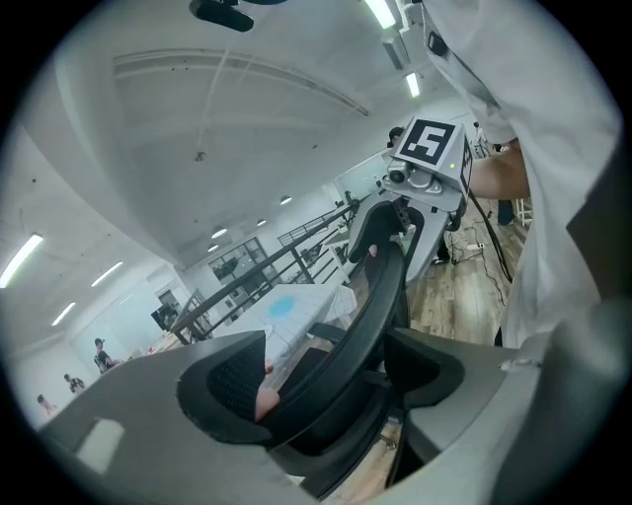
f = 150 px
Query: Please tell me the depth of the spot at pixel 351,250 as seen from the camera. Give it in centimetres.
Result: 19.7 centimeters
Query: Point to a desk, then give the depth in centimetres.
Result: 305,310, 80.4 centimeters
